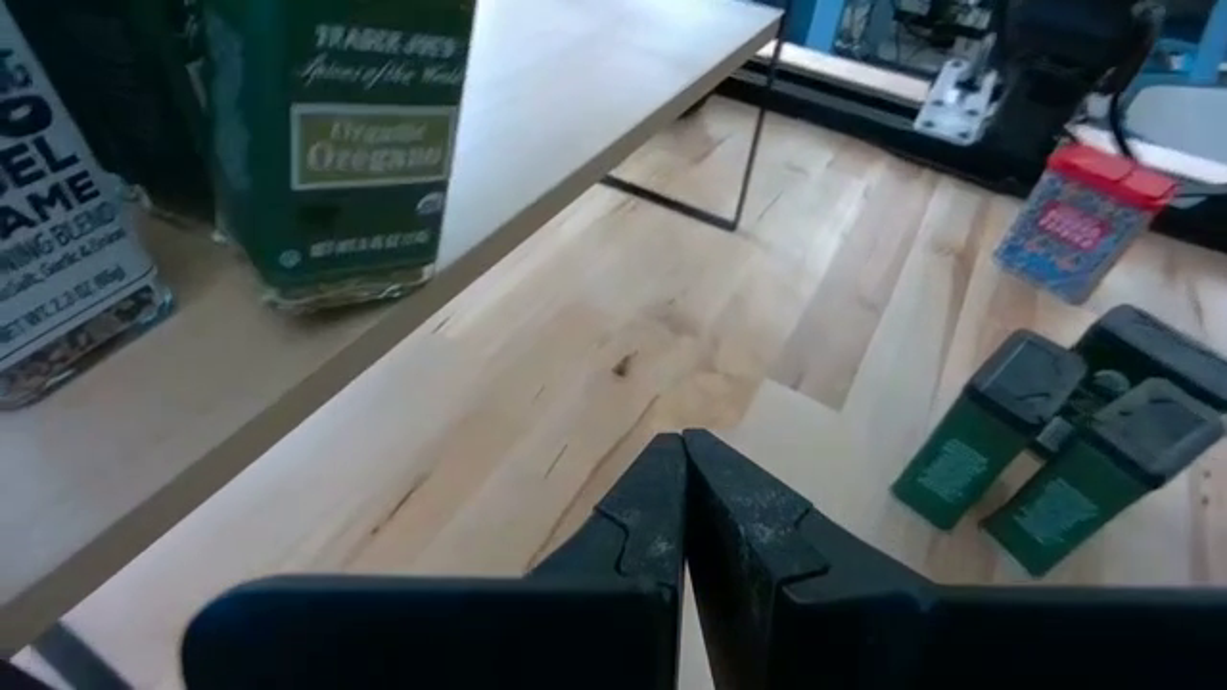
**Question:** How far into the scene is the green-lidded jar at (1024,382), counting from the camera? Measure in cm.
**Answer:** 24.7 centimetres

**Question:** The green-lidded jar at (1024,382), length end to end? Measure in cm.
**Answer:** 9.6 centimetres

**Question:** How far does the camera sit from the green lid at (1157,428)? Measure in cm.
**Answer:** 23.6 centimetres

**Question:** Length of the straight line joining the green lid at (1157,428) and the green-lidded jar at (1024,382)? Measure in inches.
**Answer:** 1.9 inches

